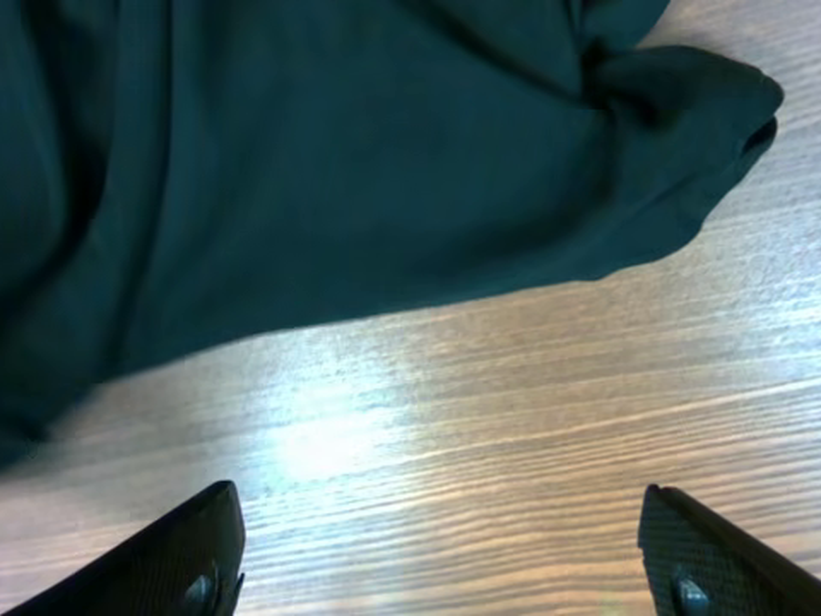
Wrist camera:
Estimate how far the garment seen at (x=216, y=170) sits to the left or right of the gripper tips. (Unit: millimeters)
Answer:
left: 102 mm
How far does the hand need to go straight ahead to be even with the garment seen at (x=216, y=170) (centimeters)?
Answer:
16.5 cm
